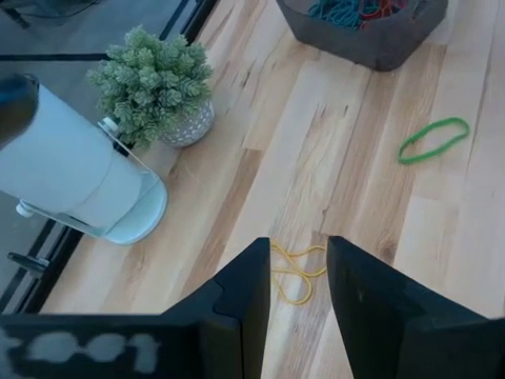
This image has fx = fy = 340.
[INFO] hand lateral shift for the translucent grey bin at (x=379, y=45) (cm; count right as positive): 11.1
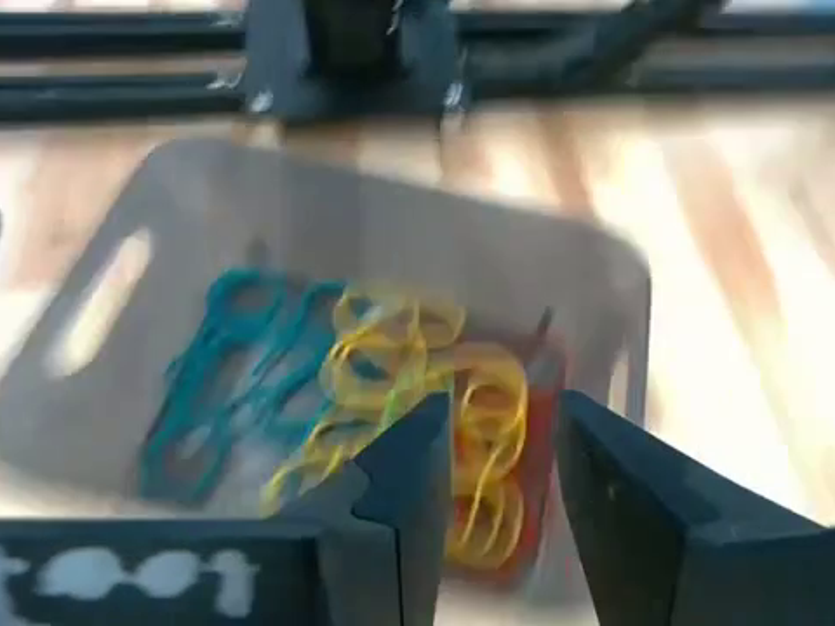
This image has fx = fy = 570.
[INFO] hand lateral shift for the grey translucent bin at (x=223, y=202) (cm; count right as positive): -13.1
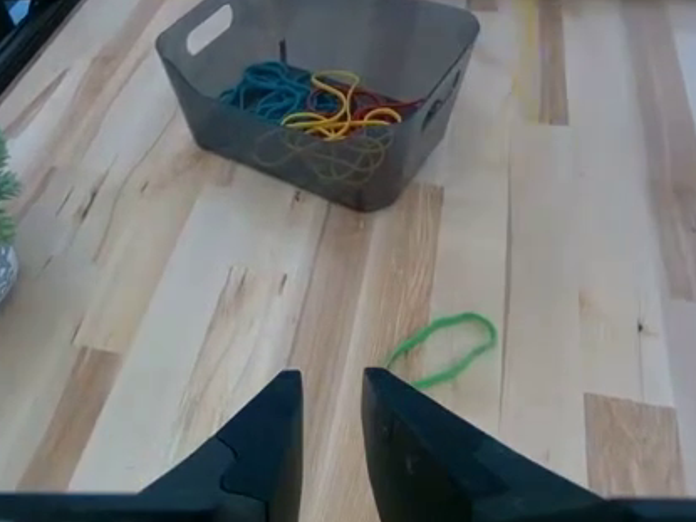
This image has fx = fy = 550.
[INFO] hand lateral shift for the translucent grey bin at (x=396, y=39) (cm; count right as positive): 7.1
